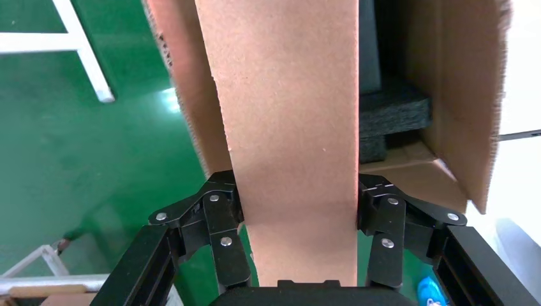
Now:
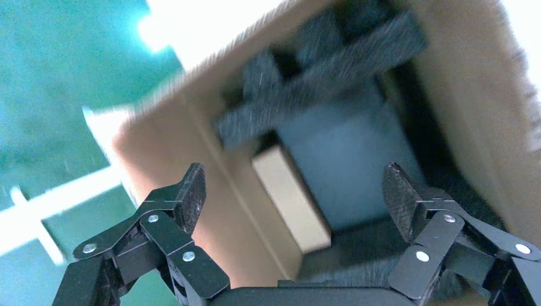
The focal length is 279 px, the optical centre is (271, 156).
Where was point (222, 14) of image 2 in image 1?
out of view
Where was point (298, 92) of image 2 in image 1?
out of view
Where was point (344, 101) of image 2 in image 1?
out of view
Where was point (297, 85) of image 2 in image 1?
out of view
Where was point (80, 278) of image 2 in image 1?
on the gripper
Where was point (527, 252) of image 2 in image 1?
on the gripper
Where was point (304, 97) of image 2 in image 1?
out of view
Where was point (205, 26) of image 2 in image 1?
out of view
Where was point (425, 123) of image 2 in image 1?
[395, 25]
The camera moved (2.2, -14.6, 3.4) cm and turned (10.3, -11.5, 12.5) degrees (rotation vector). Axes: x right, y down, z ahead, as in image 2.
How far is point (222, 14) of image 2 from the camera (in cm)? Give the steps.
In image 1: out of view, so can't triangulate
Depth ≈ 36.7 cm
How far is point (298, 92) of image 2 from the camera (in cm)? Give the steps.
In image 1: out of view, so can't triangulate
Depth ≈ 31.5 cm
